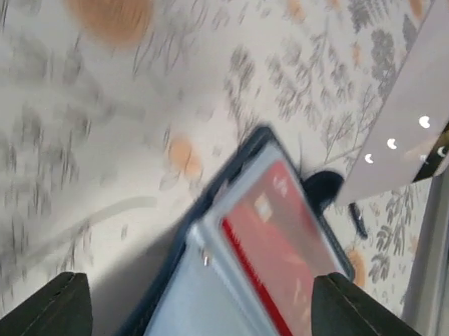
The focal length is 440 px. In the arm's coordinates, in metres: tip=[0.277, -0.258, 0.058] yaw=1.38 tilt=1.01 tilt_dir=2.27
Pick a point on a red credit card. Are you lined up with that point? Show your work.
Red credit card: at (272, 229)
Spot straight below the gripper: (79, 288)
Offset right in the picture ≈ 0.086 m
Offset up in the picture ≈ 0.022 m
Picture right, in the arm's axes = (cos(yaw), sin(yaw)) = (cos(1.38), sin(1.38)) = (0.190, 0.982)
Picture up, in the arm's axes = (-sin(yaw), cos(yaw)) = (-0.982, 0.190)
Move = offset right × picture right + offset up × picture up = 0.086 × (0.190, 0.982) + 0.022 × (-0.982, 0.190) = (-0.005, 0.089) m
Target = tip + move = (0.277, -0.258) + (-0.005, 0.089) = (0.272, -0.169) m
Length of the move = √((-0.005)² + 0.089²) = 0.089 m
Lined up (within 0.02 m)? 0.089 ≥ 0.02, so no
